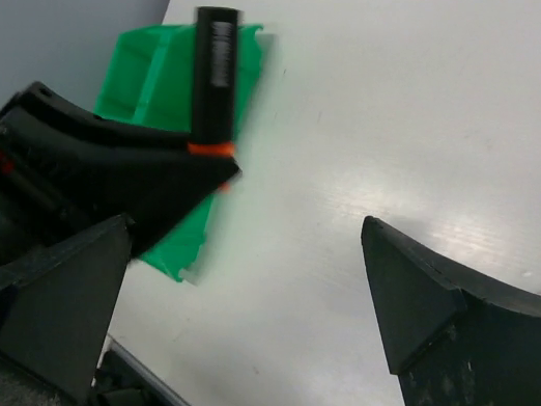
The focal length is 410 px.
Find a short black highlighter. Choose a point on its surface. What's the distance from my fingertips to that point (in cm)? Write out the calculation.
Where the fingertips would meet: at (243, 227), depth ≈ 14.9 cm
Short black highlighter: at (214, 74), depth ≈ 21.6 cm
Forward = object depth - fingertip depth = 21.6 - 14.9 = 6.7 cm
Right of the fingertips ≈ -1.8 cm
Down from the fingertips ≈ -7.2 cm
Total distance = √(forward² + right² + down²) = √(6.7² + (-1.8)² + (-7.2)²) = 10.0 cm
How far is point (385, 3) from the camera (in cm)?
46.2
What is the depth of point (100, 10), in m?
0.677
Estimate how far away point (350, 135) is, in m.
0.450
